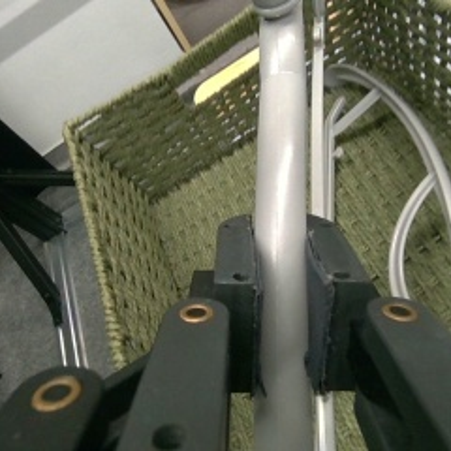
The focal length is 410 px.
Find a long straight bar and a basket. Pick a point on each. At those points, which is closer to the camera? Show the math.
Long straight bar: at (284, 410), depth ≈ 8.8 cm
Basket: at (162, 151), depth ≈ 37.0 cm
Depths: 8.8 < 37.0
Closer to the camera: long straight bar
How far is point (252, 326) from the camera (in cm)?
8.3
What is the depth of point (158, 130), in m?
0.354
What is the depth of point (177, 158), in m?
0.382
